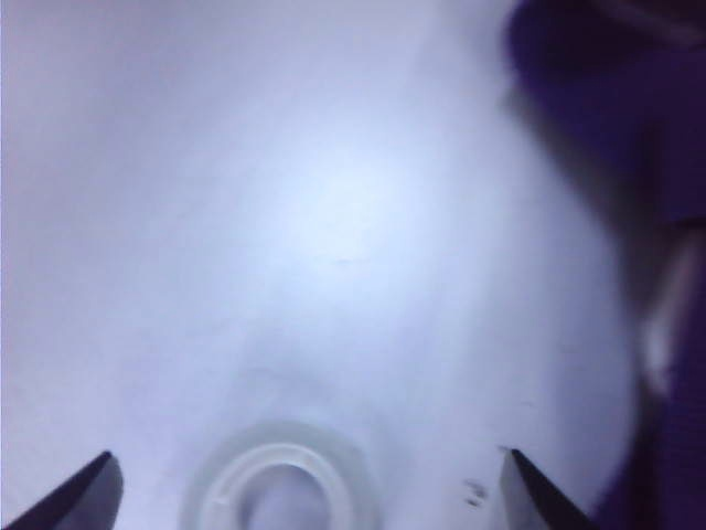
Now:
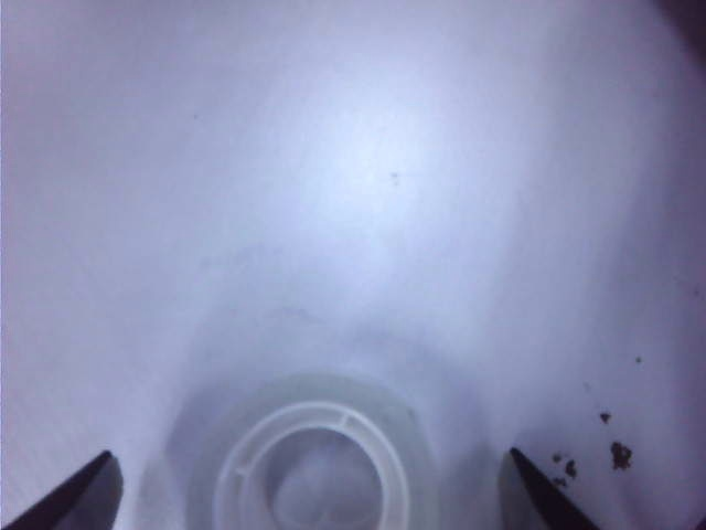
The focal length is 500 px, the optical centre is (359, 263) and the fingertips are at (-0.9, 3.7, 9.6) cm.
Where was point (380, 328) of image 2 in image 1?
[332, 386]
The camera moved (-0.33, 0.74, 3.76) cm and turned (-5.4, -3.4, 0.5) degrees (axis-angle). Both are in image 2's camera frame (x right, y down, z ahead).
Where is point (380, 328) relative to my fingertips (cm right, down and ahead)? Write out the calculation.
In image 1: (332, 386)
Lens distortion: small
With the camera's turn undone = (332, 386) rotated by (5.4, 3.4, -0.5) degrees = (363, 337)
Disparity in x = 363 − 380 = -17 px
Pixels from centre = 363 − 359 = 4 px
Depth = (focal length × move right − pixels from centre × move ahead) ÷ disparity = (500 × (-0.33) − 4 × 3.76) ÷ (-17) = (-165 − 15.04) ÷ (-17) = -180.04 ÷ (-17) = 10.6 cm
Right of the camera = (x − centre x) × depth ÷ focal length = (380 − 359) × 10.6 ÷ 500 = 0.4 cm
Down from the camera = (y − centre y) × depth ÷ focal length = (328 − 263) × 10.6 ÷ 500 = 1.4 cm
Offset = (right, down, depth) − fingertips = (0.4, 1.4, 10.6) − (-0.9, 3.7, 9.6) = (1.3, -2.3, 1.0) cm
Would closing now pinch that exact spot? no
